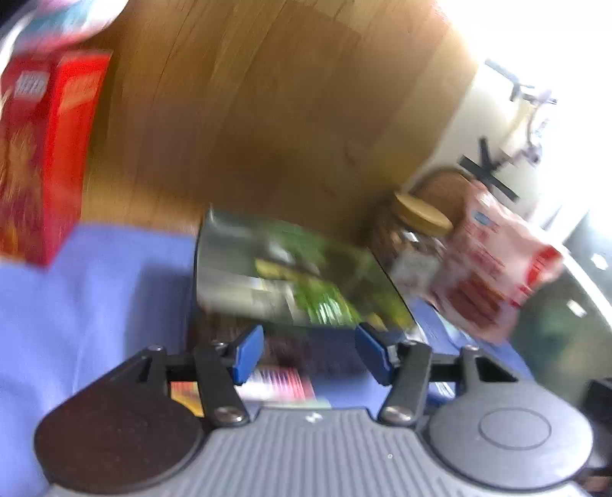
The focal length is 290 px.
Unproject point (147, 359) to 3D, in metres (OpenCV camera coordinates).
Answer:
(-0.055, 0.033, 0.079)

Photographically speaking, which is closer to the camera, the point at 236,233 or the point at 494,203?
the point at 236,233

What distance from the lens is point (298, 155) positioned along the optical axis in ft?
1.076

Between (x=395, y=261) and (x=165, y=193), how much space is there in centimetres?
30.7

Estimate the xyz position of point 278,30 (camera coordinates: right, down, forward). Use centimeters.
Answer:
(-3.5, -23.5, 21.5)

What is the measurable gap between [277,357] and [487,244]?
15.02 inches

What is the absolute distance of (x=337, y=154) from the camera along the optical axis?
338 mm

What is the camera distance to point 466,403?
0.190 feet

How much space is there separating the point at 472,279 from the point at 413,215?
0.189 meters

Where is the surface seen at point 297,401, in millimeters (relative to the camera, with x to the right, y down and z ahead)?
(-13, 114, 214)

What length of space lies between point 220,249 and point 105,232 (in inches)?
6.58

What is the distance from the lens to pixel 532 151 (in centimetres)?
33.4

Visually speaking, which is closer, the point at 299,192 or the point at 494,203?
the point at 299,192

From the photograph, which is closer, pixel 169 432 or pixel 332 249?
pixel 169 432

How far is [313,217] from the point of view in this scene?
0.403 meters

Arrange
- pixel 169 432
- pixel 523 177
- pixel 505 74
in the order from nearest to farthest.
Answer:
1. pixel 169 432
2. pixel 505 74
3. pixel 523 177

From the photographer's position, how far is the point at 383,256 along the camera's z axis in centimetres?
37.6

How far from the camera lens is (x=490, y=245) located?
15.90 inches

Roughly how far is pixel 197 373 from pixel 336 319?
15.1 cm

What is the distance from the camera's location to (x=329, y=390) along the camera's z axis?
259 millimetres

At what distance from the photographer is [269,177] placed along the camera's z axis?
0.341 metres

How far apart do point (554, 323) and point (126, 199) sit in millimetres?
842

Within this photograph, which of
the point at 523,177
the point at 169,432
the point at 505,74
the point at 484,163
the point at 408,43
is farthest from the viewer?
the point at 523,177
